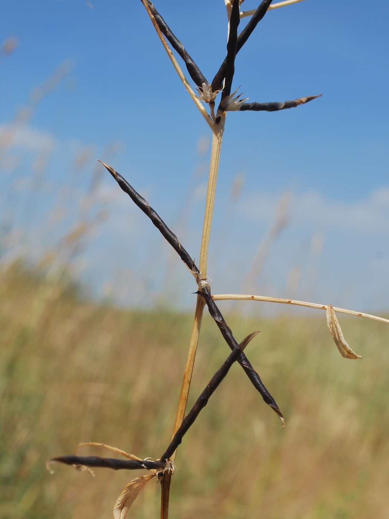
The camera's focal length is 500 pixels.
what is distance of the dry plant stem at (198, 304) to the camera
147 mm.

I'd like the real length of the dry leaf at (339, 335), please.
17 mm.

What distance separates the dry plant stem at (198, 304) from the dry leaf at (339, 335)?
46 mm.

